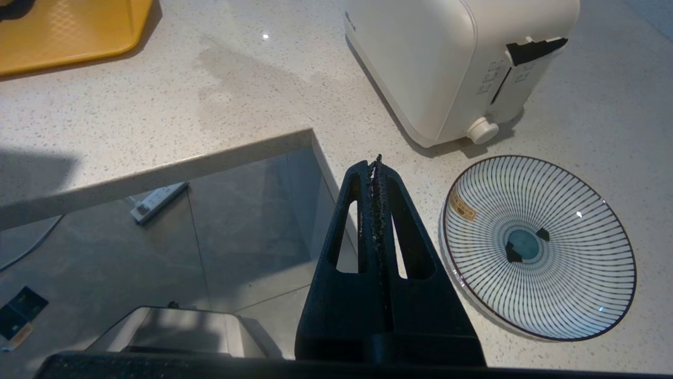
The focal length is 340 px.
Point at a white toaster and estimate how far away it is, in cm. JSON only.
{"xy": [456, 54], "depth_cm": 27.4}
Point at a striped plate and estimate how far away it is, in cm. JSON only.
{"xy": [536, 245], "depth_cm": 36.8}
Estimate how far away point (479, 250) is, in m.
0.35
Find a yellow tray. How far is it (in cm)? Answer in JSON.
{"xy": [69, 32], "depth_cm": 44.0}
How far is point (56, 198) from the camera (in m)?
0.34
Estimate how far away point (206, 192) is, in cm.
124.5
